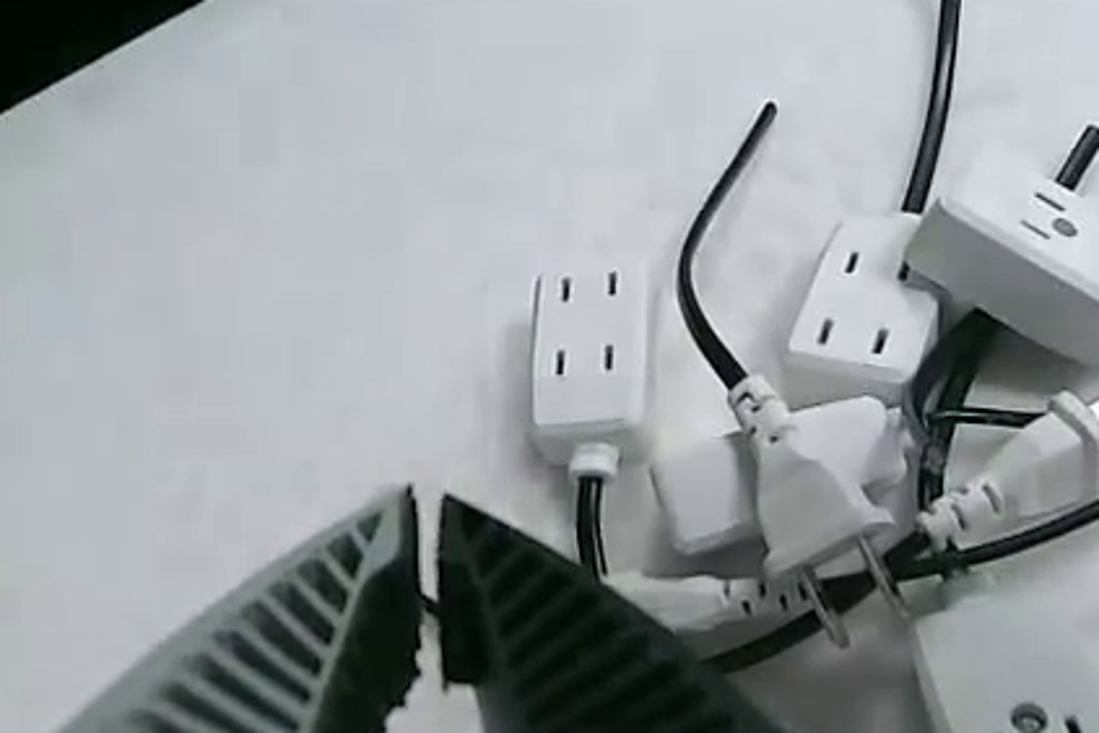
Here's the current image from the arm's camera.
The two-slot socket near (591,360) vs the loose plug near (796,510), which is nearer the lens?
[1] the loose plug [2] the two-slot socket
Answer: 1
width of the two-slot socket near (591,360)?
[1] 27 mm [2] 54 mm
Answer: 1
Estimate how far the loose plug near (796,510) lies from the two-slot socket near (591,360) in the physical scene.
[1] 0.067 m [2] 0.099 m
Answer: 1
